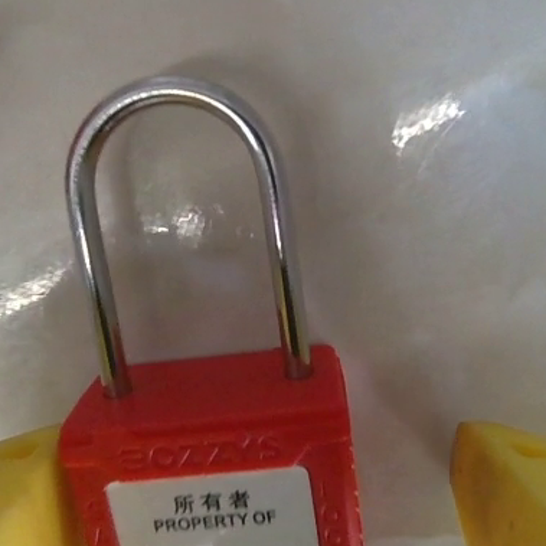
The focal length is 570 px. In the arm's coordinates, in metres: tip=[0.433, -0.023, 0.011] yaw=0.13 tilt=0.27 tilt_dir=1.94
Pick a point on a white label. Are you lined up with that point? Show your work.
White label: pixel (228, 525)
Where the gripper would land: (275, 450)
Error right in the image ~ -0.005 m
Error up in the image ~ -0.001 m
Image right, in the arm's axes = (cos(yaw), sin(yaw)) = (cos(0.13), sin(0.13)) = (0.992, 0.130)
Image up, in the arm's axes = (-sin(yaw), cos(yaw)) = (-0.130, 0.992)
Move = error right * image right + error up * image up = -0.005 * (0.992, 0.130) + (-0.001) * (-0.130, 0.992) = (-0.005, -0.002) m
New position = tip + move = (0.433, -0.023) + (-0.005, -0.002) = (0.428, -0.025) m
Length of the move = sqrt((-0.005)**2 + (-0.002)**2) = 0.005 m
Lined up (within 0.02 m)? 0.005 < 0.02, so yes
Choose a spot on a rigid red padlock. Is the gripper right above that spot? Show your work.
Rigid red padlock: pixel (208, 467)
Where the gripper would land: (275, 450)
Error right in the image ~ -0.008 m
Error up in the image ~ 0.008 m (as if seen from straight overhead; perspective puts the point's pixel below the landing spot)
Image right, in the arm's axes = (cos(yaw), sin(yaw)) = (cos(0.13), sin(0.13)) = (0.992, 0.130)
Image up, in the arm's axes = (-sin(yaw), cos(yaw)) = (-0.130, 0.992)
Move = error right * image right + error up * image up = -0.008 * (0.992, 0.130) + 0.008 * (-0.130, 0.992) = (-0.009, 0.007) m
New position = tip + move = (0.433, -0.023) + (-0.009, 0.007) = (0.424, -0.016) m
Length of the move = sqrt((-0.009)**2 + 0.007**2) = 0.011 m
Lined up (within 0.02 m)? 0.011 < 0.02, so yes
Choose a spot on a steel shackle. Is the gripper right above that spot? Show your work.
Steel shackle: pixel (150, 92)
Where the gripper would land: (275, 450)
Error right in the image ~ -0.016 m
Error up in the image ~ 0.058 m
Image right, in the arm's axes = (cos(yaw), sin(yaw)) = (cos(0.13), sin(0.13)) = (0.992, 0.130)
Image up, in the arm's axes = (-sin(yaw), cos(yaw)) = (-0.130, 0.992)
Move = error right * image right + error up * image up = -0.016 * (0.992, 0.130) + 0.058 * (-0.130, 0.992) = (-0.023, 0.055) m
New position = tip + move = (0.433, -0.023) + (-0.023, 0.055) = (0.410, 0.032) m
Length of the move = sqrt((-0.023)**2 + 0.055**2) = 0.060 m
Lined up (within 0.02 m)? 0.060 >= 0.02, so no
